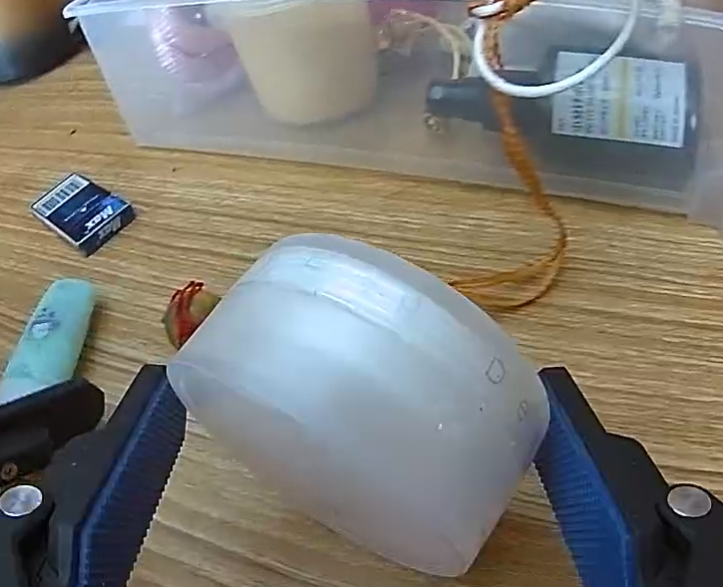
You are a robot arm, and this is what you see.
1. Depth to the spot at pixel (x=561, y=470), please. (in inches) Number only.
4
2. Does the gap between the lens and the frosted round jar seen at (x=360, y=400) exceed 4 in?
no
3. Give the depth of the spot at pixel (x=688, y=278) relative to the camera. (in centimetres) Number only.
17
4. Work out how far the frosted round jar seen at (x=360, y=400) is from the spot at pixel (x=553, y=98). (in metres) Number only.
0.12
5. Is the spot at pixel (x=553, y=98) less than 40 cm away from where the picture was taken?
yes
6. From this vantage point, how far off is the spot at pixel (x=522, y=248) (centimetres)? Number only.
19
